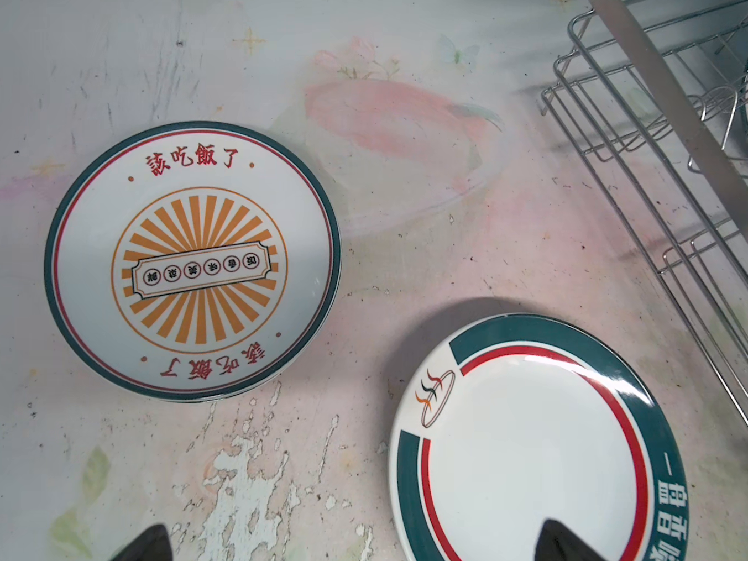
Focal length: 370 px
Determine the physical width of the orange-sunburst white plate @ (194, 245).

181 mm

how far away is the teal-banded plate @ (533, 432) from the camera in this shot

271 mm

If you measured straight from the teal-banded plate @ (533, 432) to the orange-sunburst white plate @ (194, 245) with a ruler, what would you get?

270 mm

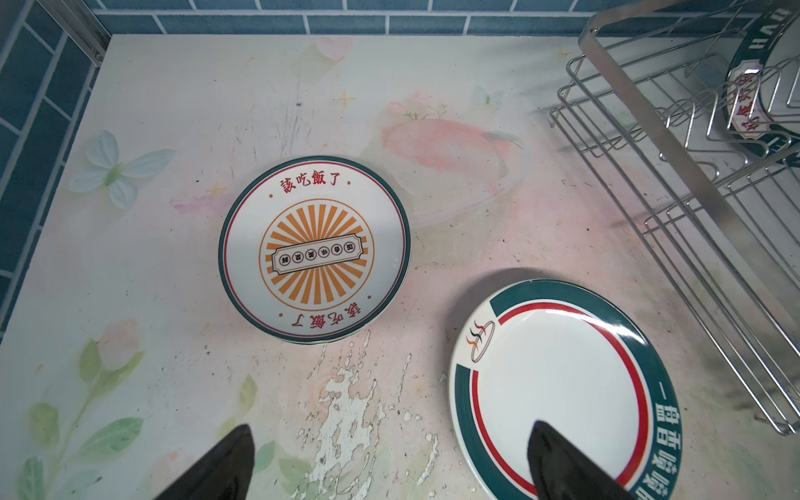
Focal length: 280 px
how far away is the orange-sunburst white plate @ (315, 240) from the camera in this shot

282 mm

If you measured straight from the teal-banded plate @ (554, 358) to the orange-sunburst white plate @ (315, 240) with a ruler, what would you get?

265 mm

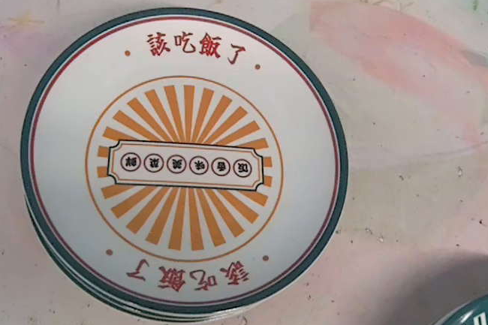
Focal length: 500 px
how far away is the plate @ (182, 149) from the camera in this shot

295 mm

